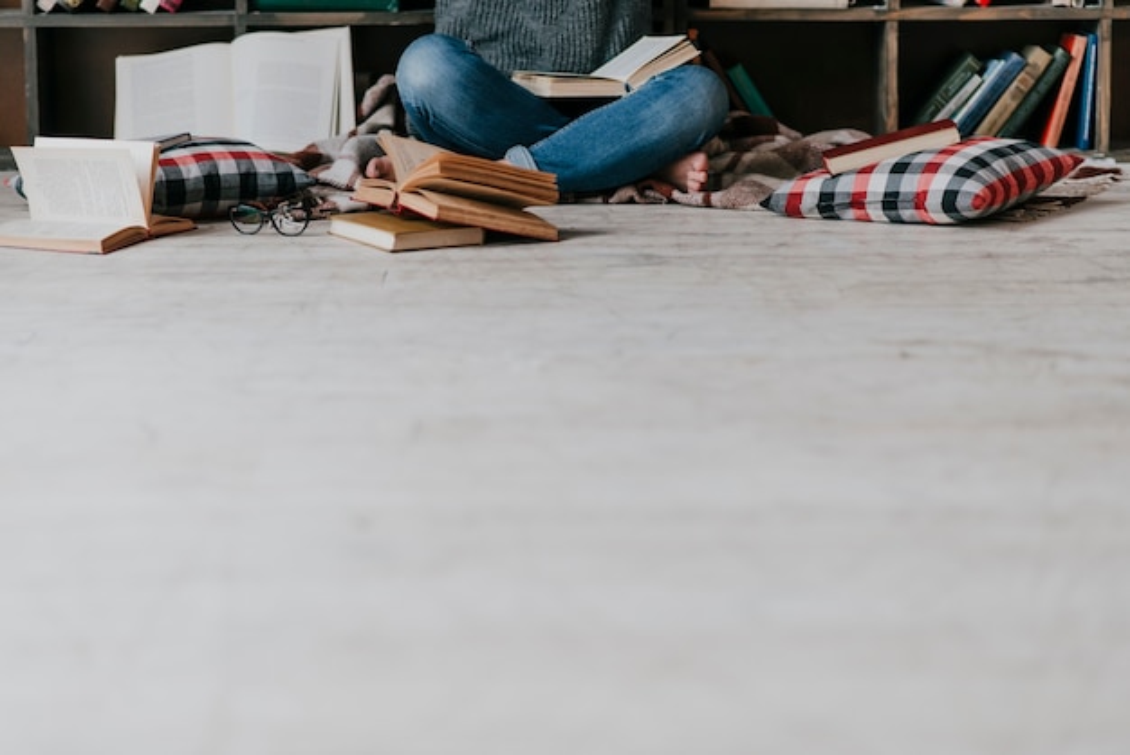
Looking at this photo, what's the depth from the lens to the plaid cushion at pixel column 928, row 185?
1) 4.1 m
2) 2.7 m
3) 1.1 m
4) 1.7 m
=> 2)
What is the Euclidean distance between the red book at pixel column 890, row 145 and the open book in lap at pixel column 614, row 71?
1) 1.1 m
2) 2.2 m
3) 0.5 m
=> 3)
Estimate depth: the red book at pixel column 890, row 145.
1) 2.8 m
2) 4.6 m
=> 1)
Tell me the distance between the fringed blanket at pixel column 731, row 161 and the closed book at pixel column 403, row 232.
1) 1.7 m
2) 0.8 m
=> 2)
